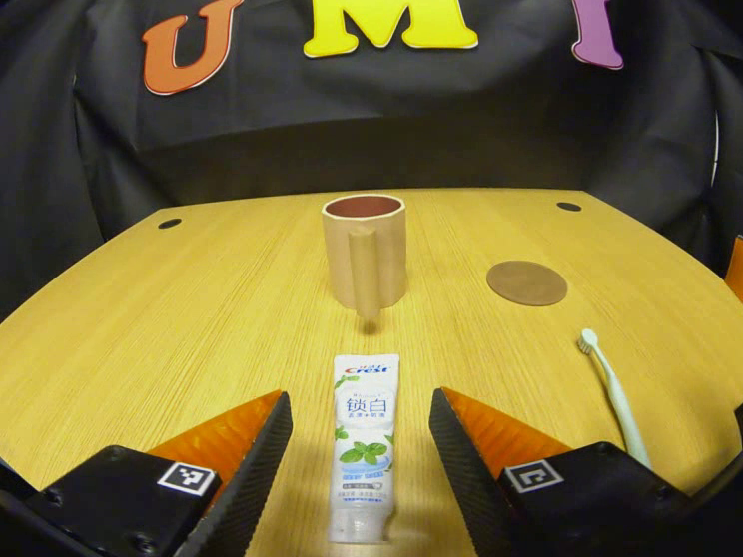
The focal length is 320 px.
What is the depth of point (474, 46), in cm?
40.8
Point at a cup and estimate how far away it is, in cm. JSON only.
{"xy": [365, 223], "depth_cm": 23.0}
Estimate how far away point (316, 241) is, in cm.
40.9
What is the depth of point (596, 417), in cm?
14.5
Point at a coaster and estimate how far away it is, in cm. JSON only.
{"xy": [524, 282], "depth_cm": 29.0}
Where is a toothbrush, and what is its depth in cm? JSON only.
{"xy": [587, 342], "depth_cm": 19.3}
